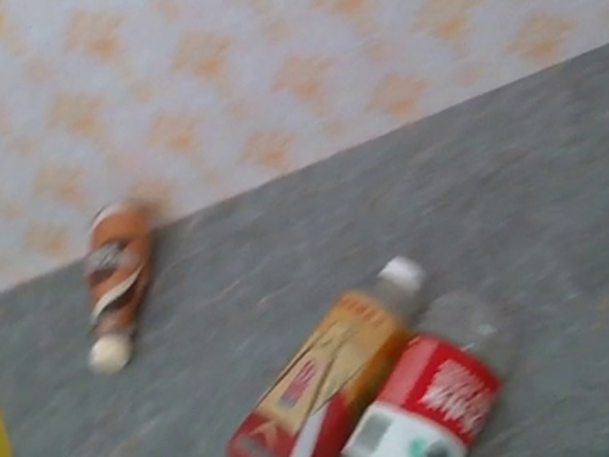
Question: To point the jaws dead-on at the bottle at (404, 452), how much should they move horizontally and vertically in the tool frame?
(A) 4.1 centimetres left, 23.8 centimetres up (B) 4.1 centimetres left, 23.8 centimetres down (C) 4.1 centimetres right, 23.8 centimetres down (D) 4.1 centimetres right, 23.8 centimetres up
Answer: (C)

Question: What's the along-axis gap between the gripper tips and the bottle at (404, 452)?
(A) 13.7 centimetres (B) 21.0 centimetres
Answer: (B)

